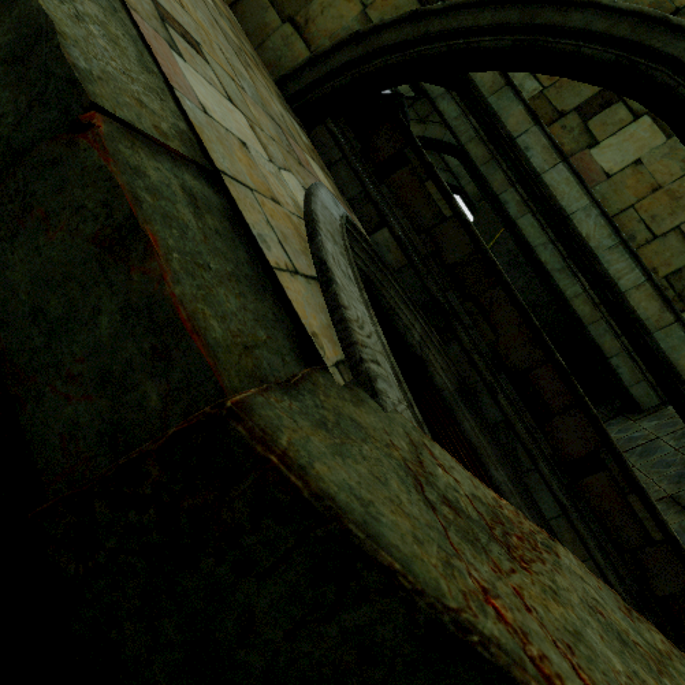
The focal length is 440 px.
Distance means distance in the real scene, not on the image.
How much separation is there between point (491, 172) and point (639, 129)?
4.76 metres

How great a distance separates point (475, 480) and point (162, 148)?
146 centimetres

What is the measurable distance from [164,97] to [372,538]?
163 cm

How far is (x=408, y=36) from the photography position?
4.67 meters

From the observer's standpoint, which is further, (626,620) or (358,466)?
(626,620)

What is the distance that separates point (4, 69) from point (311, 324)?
1.14m

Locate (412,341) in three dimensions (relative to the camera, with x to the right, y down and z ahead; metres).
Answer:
(0.68, -0.03, 4.46)

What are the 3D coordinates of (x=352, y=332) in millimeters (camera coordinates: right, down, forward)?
(29, -42, 1646)

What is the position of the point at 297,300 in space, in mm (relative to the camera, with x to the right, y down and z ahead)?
(-159, -148, 1471)

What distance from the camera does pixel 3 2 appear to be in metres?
1.09

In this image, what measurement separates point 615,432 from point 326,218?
38.2 ft

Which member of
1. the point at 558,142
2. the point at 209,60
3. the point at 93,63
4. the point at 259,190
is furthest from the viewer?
the point at 558,142

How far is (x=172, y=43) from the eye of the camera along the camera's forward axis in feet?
5.90

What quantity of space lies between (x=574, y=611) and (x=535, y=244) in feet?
41.1

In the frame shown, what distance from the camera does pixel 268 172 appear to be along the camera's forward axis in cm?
212

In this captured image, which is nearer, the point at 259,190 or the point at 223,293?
the point at 223,293

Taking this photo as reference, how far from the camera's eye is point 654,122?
7780 mm

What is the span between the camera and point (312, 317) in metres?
1.52

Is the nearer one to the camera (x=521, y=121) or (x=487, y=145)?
(x=521, y=121)

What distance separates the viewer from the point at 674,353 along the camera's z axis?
792 centimetres

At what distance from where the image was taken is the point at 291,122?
438cm

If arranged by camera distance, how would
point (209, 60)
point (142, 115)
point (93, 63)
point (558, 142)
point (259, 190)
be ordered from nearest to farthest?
point (93, 63)
point (142, 115)
point (259, 190)
point (209, 60)
point (558, 142)

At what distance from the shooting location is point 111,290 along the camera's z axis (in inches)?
39.4
